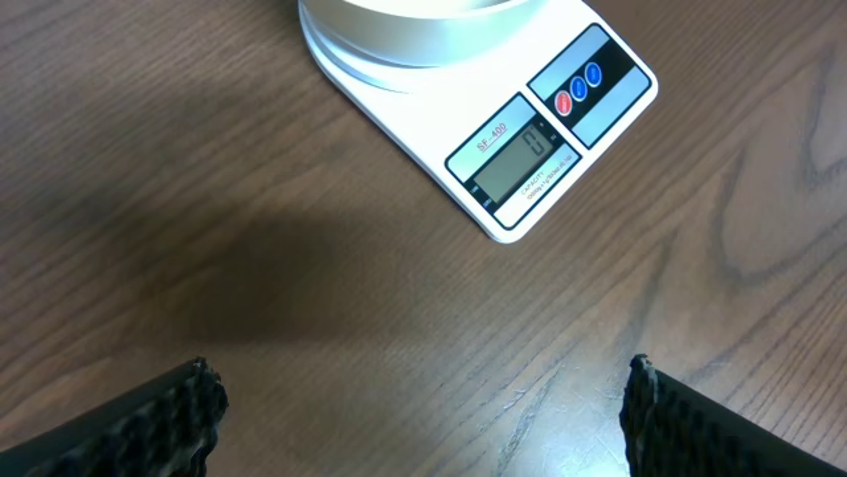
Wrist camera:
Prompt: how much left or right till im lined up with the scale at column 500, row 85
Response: Right by 4.4 centimetres.

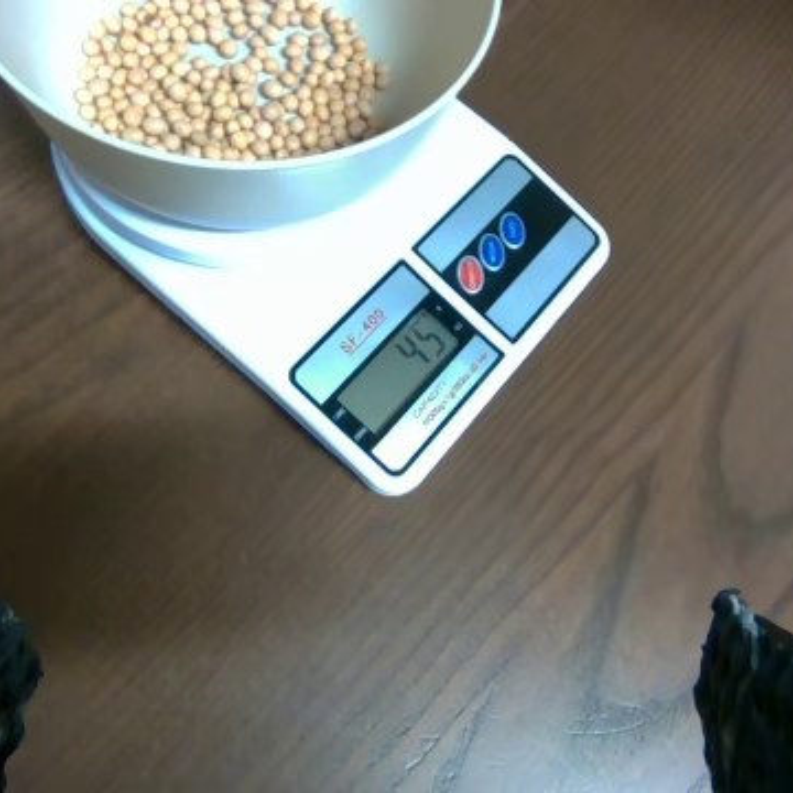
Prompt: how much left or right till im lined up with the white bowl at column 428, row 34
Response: Right by 2.0 centimetres.

